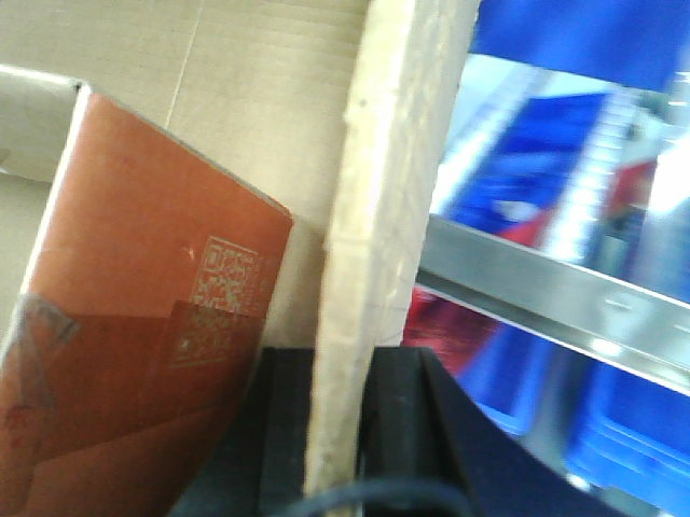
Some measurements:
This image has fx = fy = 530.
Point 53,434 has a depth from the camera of 84 millimetres.
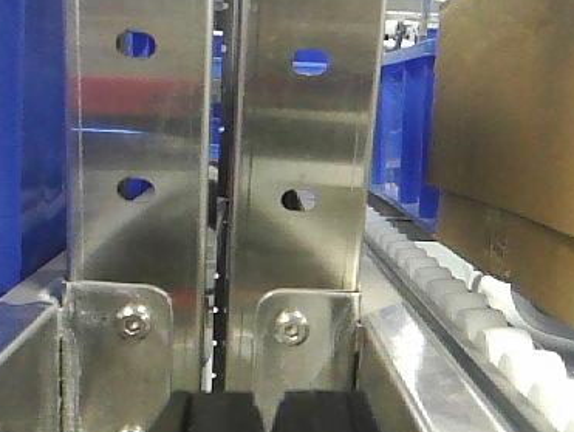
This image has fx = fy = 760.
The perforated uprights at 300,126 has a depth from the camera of 258 millimetres.
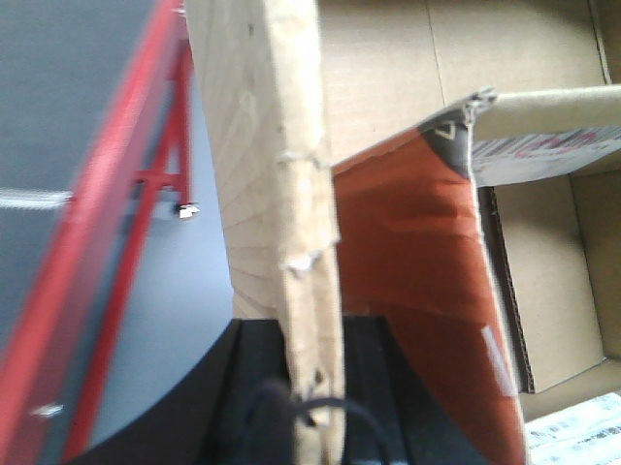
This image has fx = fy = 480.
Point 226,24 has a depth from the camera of 120 millimetres.
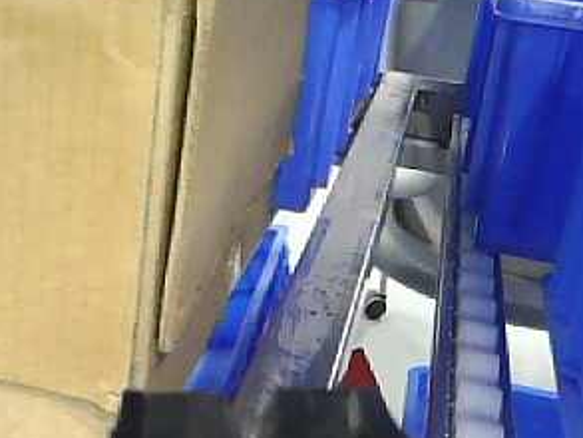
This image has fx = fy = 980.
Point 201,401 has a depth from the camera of 109 millimetres.
